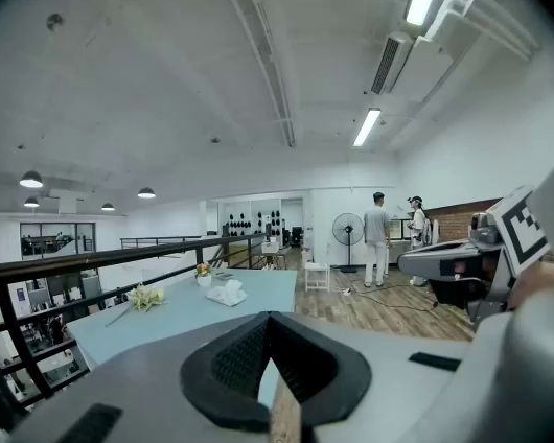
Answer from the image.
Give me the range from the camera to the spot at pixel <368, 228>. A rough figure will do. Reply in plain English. I'd estimate 2.8 m.
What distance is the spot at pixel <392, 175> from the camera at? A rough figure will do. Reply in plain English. Roughly 3.7 m.
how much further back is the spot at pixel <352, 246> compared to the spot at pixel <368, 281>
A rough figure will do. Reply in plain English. 1.1 m more distance.
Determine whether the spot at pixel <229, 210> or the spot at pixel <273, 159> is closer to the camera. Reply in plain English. That would be the spot at pixel <273, 159>.
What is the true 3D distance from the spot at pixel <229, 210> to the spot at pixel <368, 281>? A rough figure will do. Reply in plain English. It's about 5.2 m.
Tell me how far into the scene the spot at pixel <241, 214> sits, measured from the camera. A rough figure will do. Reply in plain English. The camera is 6.0 m from the spot at pixel <241, 214>.
